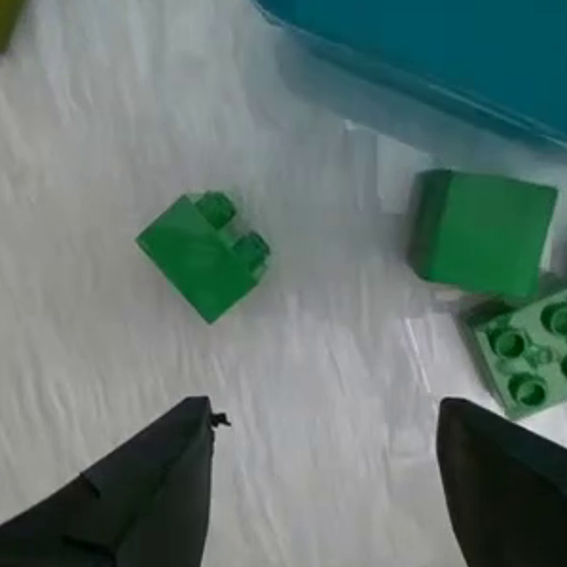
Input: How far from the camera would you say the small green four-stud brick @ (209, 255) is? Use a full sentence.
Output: From the lens, the small green four-stud brick @ (209, 255) is about 0.172 m away.
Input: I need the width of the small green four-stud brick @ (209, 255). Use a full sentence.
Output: The breadth of the small green four-stud brick @ (209, 255) is about 0.032 m.
